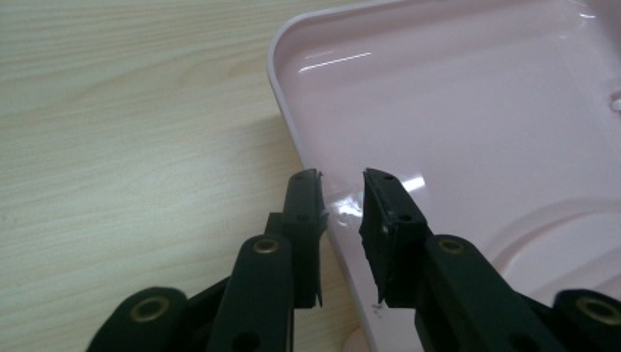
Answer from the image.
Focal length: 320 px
The camera sees the spot at (x=273, y=260) at a depth of 6.7 cm.
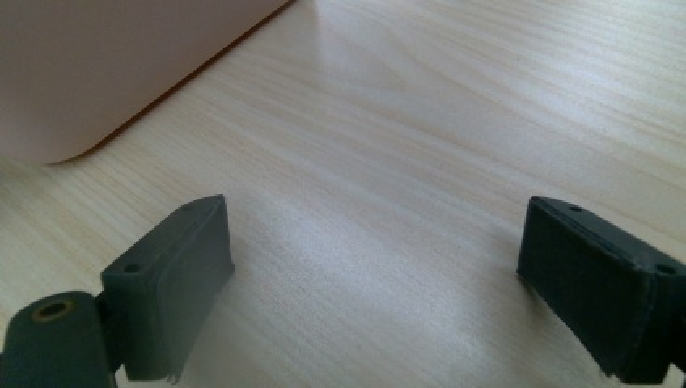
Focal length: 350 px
The camera sees the spot at (x=368, y=270) at a depth of 10.2 cm.
